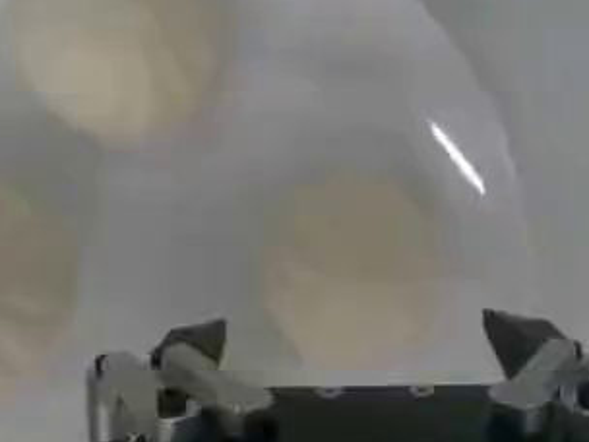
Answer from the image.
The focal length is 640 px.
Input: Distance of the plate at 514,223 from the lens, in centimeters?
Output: Around 30.2cm.
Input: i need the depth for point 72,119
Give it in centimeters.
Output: Roughly 25.7cm.
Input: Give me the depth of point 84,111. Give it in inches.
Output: Close to 10.2in.
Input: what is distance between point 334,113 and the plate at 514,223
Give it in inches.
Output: The distance is about 4.0in.
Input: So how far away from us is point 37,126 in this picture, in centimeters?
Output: It's roughly 25.3cm from the lens.
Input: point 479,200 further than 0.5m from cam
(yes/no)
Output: No.
